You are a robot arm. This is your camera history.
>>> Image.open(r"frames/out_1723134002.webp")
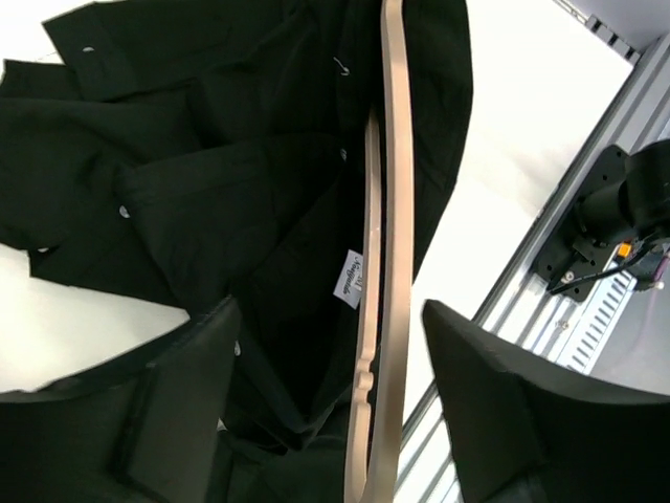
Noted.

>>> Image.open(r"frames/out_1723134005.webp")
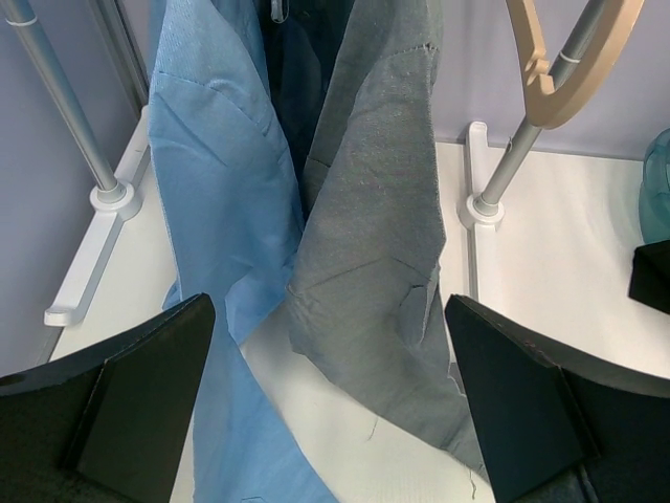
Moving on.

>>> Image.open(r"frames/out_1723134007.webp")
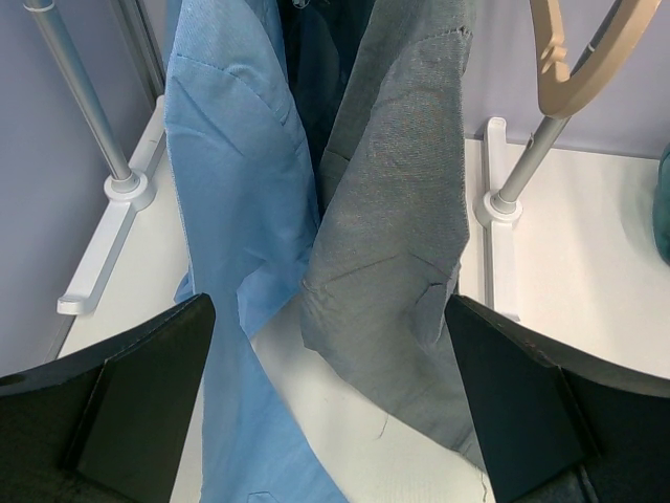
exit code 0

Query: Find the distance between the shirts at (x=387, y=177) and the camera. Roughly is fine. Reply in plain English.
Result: Approximately 19 centimetres.
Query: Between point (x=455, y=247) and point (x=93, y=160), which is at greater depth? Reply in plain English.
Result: Point (x=93, y=160) is the more distant one.
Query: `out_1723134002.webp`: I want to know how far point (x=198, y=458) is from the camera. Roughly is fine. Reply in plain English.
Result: Somewhere near 10 centimetres.
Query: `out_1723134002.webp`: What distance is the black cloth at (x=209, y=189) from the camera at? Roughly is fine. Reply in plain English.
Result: I'd estimate 33 centimetres.
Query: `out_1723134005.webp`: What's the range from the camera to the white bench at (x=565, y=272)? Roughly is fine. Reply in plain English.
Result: Estimated at 55 centimetres.
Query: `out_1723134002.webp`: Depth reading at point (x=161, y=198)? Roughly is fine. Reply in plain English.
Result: Its depth is about 33 centimetres.
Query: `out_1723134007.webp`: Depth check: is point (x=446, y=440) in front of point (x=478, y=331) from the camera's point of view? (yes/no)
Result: no
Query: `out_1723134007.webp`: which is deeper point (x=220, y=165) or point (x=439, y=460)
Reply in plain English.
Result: Farther: point (x=439, y=460)
